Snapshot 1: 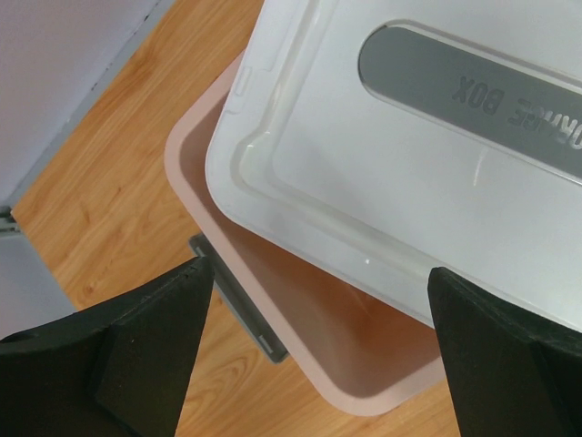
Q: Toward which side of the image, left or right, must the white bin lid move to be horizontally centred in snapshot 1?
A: Left.
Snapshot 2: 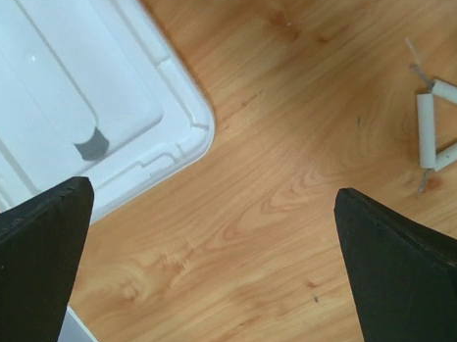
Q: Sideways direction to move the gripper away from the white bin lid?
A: Right.
